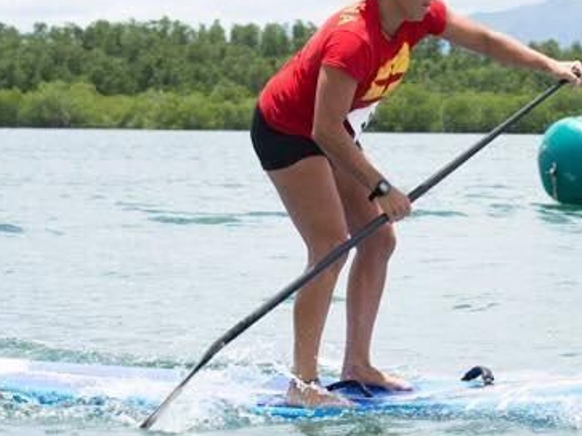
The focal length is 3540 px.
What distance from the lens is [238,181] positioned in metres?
76.8

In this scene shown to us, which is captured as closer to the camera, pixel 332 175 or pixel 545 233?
pixel 332 175

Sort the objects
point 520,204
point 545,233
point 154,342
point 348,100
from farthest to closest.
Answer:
point 520,204 → point 545,233 → point 154,342 → point 348,100

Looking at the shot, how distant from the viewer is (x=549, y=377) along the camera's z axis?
17445 millimetres

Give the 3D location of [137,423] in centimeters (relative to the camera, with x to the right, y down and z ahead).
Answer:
(-72, 97, 1670)

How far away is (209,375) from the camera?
17995 mm

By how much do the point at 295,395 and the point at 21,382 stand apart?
1701mm

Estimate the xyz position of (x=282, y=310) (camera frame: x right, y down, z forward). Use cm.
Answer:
(-6, 74, 2851)

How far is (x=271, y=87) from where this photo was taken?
52.3 ft

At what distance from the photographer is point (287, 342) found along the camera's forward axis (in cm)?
2466

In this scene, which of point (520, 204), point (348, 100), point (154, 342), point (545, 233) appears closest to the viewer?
point (348, 100)

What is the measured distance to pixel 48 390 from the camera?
57.7ft

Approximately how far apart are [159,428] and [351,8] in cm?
235

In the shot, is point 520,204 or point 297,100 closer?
point 297,100

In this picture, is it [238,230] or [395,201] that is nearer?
[395,201]

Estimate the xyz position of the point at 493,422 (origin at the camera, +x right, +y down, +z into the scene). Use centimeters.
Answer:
(94, 95, 1649)

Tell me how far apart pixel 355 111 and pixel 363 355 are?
1.68m

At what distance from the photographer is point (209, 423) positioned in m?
16.6

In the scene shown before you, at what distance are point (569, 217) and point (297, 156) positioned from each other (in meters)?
33.2

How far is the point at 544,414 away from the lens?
1644 centimetres

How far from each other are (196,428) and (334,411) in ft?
2.27

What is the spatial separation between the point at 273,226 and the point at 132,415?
98.4 feet

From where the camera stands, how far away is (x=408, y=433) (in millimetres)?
16154
